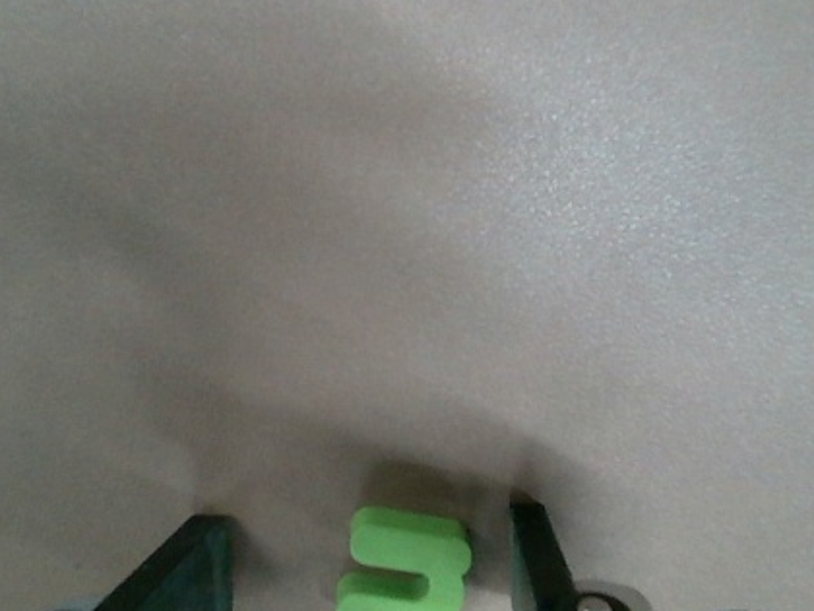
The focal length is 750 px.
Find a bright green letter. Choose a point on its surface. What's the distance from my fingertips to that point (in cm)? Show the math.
Where the fingertips would meet: at (367, 536), depth ≈ 16.4 cm
Bright green letter: at (407, 571), depth ≈ 15.1 cm
Ahead = object depth - fingertip depth = 15.1 - 16.4 = -1.3 cm
Right of the fingertips ≈ 0.9 cm
Down from the fingertips ≈ 0.2 cm
Straight-line distance = sqrt(ahead^2 + right^2 + down^2) = sqrt((-1.3)^2 + 0.9^2 + 0.2^2) = 1.6 cm
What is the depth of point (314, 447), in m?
0.15
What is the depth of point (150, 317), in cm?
14.2
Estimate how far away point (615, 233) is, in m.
0.14
